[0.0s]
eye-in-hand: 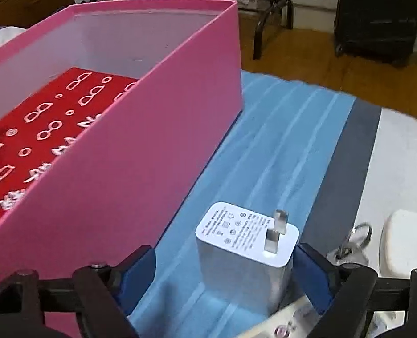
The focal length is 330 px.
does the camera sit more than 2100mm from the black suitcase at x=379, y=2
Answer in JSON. {"value": false}
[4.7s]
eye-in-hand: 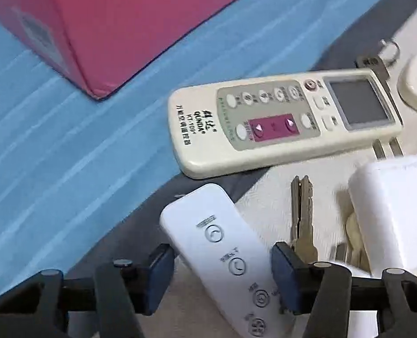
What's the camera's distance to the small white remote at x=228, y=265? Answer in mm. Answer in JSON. {"value_mm": 147}
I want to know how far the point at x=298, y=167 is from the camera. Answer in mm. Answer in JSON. {"value_mm": 184}
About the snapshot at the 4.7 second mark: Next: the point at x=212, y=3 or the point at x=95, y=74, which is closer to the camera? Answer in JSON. {"value": "point at x=95, y=74"}
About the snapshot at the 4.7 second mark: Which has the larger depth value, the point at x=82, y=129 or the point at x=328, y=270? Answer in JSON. {"value": "point at x=82, y=129"}
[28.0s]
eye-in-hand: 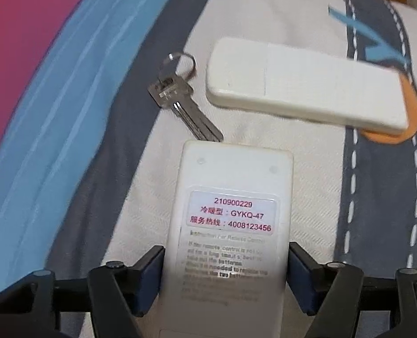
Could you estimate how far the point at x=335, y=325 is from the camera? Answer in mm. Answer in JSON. {"value_mm": 62}
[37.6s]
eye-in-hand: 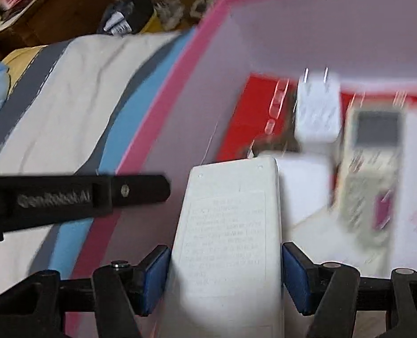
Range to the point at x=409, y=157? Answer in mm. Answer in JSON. {"value_mm": 179}
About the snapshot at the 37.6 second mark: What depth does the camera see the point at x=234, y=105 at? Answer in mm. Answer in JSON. {"value_mm": 289}
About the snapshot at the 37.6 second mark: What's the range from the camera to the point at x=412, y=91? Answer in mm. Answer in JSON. {"value_mm": 228}
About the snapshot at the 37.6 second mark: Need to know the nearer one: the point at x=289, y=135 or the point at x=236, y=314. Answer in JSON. {"value": "point at x=236, y=314"}
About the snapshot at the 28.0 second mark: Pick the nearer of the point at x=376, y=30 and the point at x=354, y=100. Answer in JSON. {"value": "point at x=354, y=100"}
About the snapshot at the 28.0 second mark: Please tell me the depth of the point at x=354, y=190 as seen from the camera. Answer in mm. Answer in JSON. {"value_mm": 185}
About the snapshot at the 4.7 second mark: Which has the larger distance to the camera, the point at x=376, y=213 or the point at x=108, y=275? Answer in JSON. {"value": "point at x=376, y=213"}
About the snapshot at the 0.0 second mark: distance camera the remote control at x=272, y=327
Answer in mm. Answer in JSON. {"value_mm": 157}
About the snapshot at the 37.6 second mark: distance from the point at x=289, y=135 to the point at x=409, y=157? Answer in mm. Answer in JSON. {"value_mm": 89}
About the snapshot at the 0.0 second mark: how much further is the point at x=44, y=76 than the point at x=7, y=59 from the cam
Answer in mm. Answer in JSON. {"value_mm": 48}
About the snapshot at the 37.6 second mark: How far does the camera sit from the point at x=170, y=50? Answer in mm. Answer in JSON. {"value_mm": 455}
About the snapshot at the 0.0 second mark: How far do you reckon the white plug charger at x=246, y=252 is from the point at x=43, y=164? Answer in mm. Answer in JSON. {"value_mm": 182}
